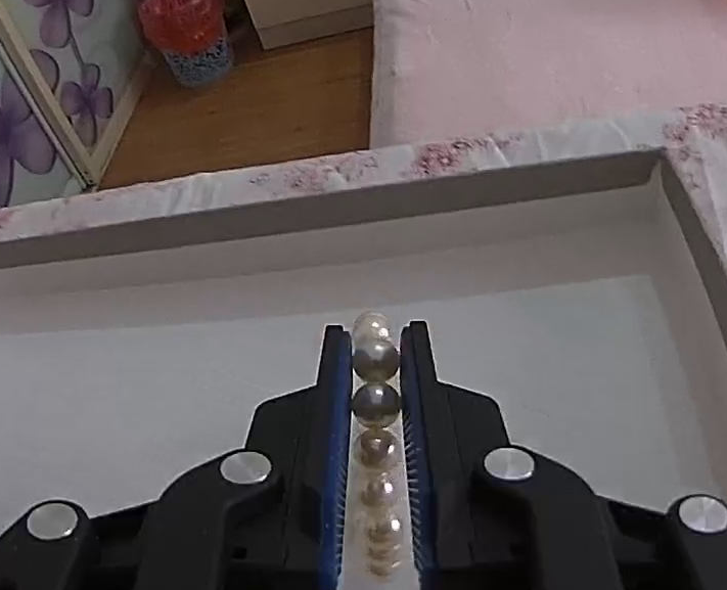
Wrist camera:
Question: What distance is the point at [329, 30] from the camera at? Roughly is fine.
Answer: 178 centimetres.

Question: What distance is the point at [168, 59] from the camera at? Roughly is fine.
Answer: 177 centimetres.

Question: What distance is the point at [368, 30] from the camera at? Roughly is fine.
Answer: 178 centimetres.

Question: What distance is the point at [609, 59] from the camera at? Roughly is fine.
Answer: 76 centimetres.

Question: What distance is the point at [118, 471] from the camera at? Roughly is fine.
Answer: 20 centimetres.

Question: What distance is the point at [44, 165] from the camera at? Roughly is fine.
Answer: 146 centimetres.

